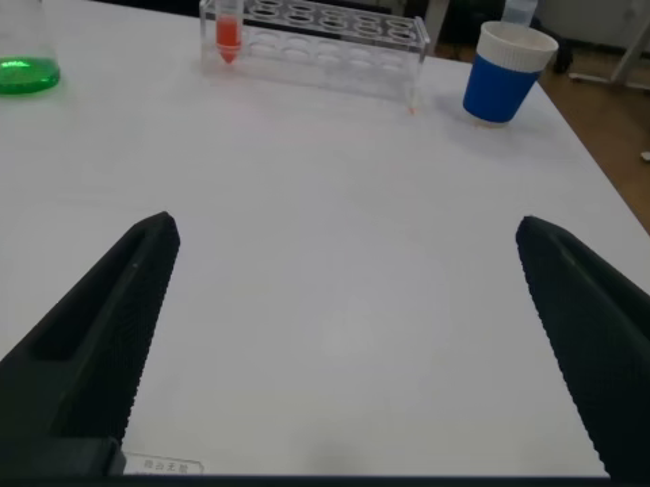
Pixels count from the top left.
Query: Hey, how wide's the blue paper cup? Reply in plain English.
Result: Just about 6.4 centimetres.
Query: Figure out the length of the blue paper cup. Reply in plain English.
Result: Best guess, 10.3 centimetres.
